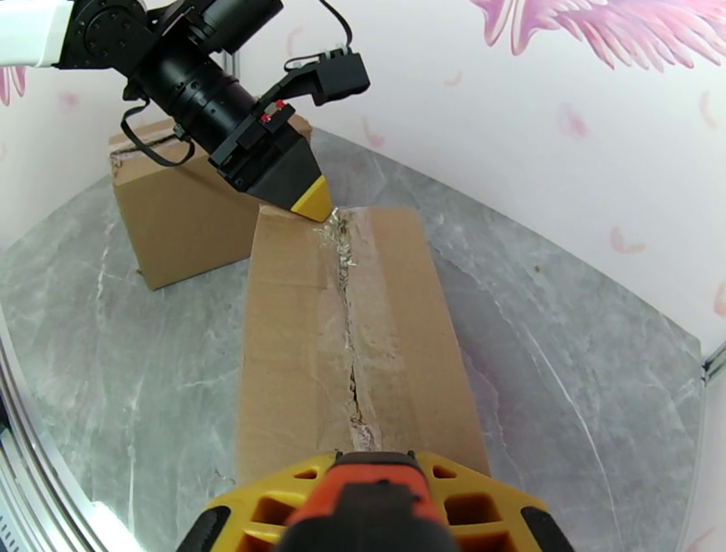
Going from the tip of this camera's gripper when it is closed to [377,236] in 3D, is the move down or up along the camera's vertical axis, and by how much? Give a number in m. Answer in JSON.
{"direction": "up", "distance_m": 0.078}

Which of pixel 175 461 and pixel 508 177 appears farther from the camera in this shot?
pixel 508 177

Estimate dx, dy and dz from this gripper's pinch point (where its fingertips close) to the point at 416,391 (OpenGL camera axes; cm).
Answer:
(2.1, -1.1, -10.5)

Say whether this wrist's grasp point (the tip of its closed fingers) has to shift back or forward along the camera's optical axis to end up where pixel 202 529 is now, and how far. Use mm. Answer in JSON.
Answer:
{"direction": "back", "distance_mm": 38}

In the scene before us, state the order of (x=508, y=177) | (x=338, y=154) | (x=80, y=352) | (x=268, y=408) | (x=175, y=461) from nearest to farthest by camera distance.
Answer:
1. (x=268, y=408)
2. (x=175, y=461)
3. (x=80, y=352)
4. (x=508, y=177)
5. (x=338, y=154)

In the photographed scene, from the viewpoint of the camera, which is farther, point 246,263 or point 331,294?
point 246,263

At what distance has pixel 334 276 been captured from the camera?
0.251 m

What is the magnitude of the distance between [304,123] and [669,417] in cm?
61.8

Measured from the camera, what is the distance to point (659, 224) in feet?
1.480

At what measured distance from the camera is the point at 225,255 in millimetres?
455

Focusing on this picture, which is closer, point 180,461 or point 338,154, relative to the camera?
point 180,461

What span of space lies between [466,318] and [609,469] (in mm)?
266

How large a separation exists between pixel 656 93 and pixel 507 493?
0.546 m

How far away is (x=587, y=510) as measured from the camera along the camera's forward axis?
0.294 m

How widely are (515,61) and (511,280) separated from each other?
0.322 metres

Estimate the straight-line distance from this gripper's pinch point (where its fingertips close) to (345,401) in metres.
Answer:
0.099

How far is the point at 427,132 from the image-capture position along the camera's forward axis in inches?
24.24

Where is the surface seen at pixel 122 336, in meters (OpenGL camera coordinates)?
(-0.290, -0.070, -0.369)

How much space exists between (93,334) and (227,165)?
299 mm

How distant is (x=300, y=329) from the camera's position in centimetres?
21.9

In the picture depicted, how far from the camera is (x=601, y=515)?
0.947 ft

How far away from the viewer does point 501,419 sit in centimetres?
36.8

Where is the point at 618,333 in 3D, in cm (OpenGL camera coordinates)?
(36.1, -8.4, -46.9)

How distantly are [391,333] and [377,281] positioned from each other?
43 millimetres

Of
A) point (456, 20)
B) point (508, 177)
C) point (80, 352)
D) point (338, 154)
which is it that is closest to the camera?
point (80, 352)

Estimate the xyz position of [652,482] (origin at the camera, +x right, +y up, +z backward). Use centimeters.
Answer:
(34.4, -25.3, -31.0)

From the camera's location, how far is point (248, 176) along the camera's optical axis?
0.840 feet
